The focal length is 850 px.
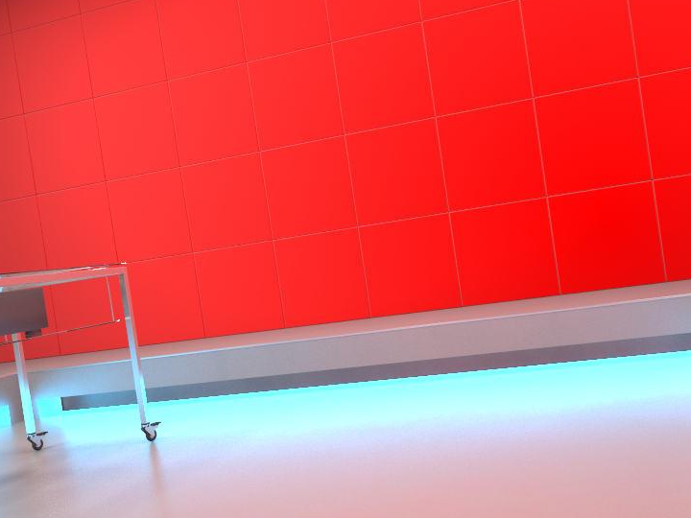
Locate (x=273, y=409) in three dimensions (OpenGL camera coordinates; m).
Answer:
(-0.31, -0.64, -3.58)

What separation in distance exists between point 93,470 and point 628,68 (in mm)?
3062

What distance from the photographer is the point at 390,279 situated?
456 cm

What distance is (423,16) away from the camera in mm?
4454

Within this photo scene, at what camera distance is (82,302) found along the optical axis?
16.8ft

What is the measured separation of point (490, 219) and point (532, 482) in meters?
2.52

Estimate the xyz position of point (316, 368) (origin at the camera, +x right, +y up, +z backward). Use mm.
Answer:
(-133, -500, -3856)

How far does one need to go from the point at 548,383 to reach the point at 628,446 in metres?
1.08

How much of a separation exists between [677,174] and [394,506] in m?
2.80

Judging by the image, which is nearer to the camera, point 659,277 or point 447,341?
point 447,341

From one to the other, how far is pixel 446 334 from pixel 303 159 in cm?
148

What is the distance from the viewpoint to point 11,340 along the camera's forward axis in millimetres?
2695

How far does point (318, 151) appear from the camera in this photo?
465cm

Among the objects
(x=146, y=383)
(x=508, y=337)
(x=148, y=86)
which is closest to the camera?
(x=508, y=337)

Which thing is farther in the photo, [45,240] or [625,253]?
[45,240]

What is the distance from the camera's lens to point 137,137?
196 inches

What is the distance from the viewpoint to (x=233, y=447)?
2.89 metres

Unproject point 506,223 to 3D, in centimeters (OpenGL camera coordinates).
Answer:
(82, 18, -437)

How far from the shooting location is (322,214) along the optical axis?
4660 millimetres

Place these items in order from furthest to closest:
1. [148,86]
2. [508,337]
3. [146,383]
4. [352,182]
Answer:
[148,86]
[352,182]
[146,383]
[508,337]

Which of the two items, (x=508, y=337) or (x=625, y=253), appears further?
(x=625, y=253)

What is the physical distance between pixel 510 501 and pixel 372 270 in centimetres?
277

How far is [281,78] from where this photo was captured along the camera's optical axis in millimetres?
4695
